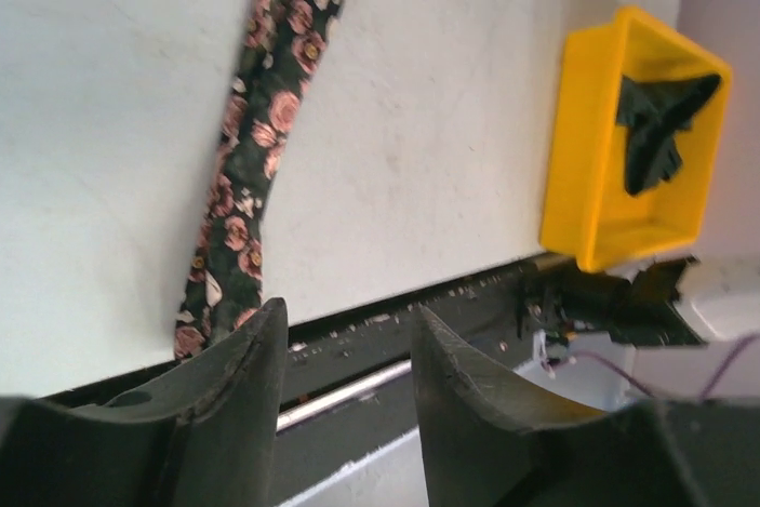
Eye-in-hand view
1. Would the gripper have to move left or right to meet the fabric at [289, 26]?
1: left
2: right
1: left
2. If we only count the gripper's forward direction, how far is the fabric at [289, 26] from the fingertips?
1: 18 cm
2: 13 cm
1: 18 cm
